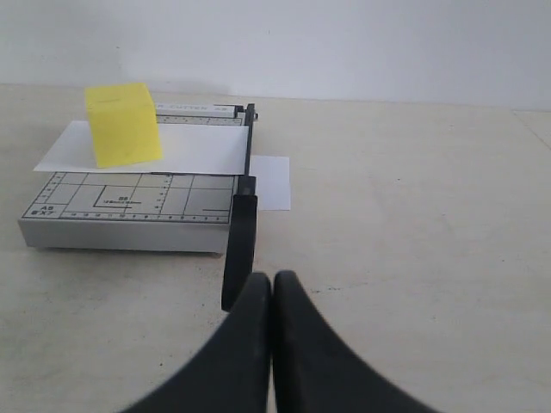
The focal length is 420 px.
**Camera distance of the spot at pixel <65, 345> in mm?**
304

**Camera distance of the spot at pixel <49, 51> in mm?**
646

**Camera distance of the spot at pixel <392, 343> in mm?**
315

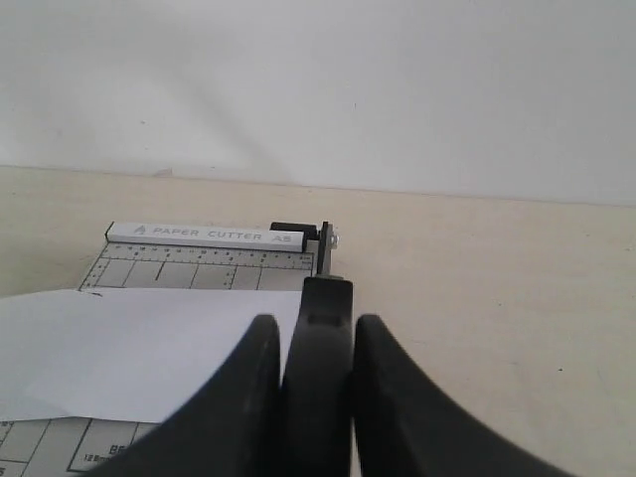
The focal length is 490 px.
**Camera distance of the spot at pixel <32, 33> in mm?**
475

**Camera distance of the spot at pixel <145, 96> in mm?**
506

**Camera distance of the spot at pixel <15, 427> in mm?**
280

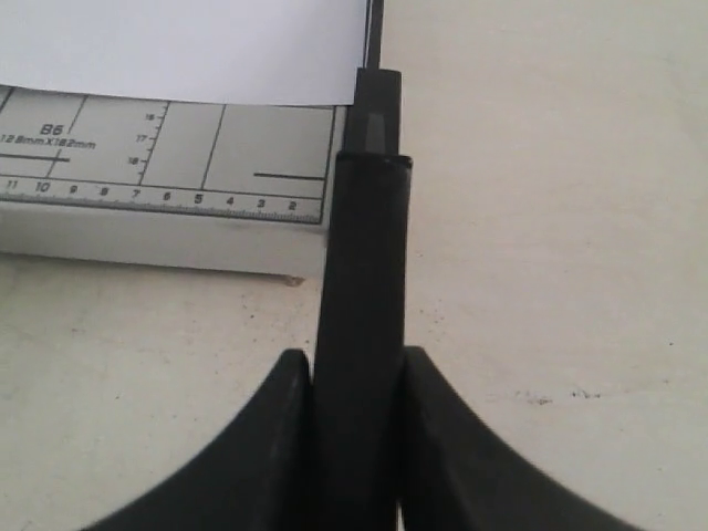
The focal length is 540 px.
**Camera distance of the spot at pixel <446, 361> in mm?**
187

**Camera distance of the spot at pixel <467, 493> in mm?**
66

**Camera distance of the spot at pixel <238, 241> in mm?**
180

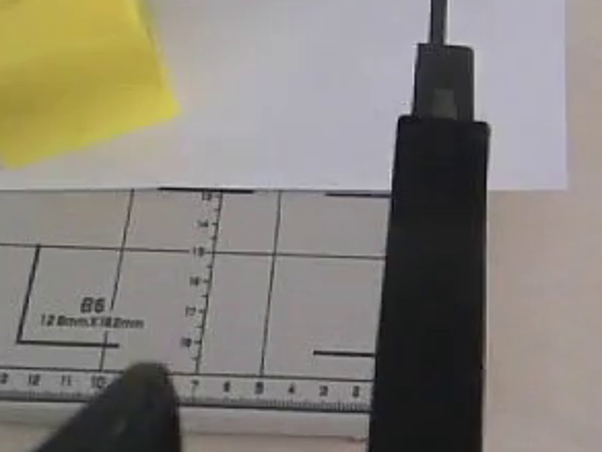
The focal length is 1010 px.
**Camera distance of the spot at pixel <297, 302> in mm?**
334

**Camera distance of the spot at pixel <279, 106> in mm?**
361

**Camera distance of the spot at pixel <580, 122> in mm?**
386

